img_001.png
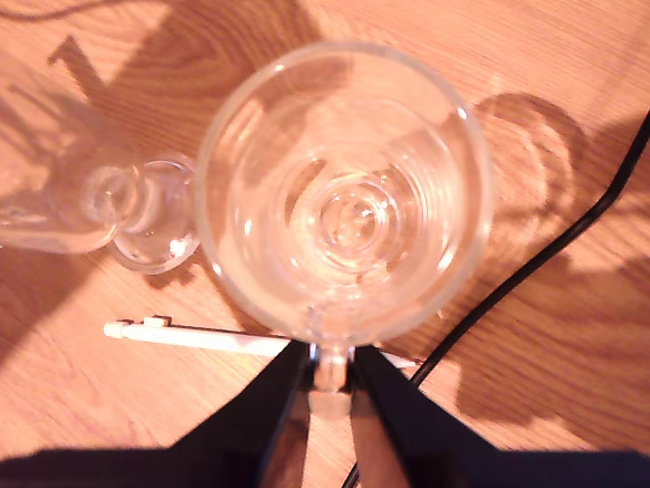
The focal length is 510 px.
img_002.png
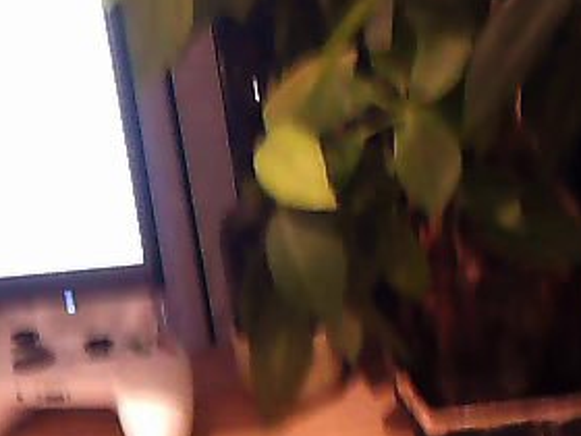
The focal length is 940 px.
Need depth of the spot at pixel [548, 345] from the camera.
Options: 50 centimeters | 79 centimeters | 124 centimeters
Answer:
50 centimeters
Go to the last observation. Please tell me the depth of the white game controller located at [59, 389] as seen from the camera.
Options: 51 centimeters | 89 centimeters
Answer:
51 centimeters
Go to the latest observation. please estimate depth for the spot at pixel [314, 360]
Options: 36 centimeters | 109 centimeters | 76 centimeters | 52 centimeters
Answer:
52 centimeters
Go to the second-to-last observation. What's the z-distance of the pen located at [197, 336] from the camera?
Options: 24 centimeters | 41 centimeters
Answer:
24 centimeters
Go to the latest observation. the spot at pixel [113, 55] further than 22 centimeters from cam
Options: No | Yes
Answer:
Yes
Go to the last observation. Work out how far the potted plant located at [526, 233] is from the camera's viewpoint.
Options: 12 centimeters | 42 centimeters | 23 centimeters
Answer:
42 centimeters
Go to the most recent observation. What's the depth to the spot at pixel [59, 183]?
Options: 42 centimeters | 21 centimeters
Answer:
42 centimeters
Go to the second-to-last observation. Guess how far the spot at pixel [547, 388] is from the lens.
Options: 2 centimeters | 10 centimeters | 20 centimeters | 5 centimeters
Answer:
20 centimeters
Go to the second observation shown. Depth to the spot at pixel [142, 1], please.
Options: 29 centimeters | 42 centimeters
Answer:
42 centimeters
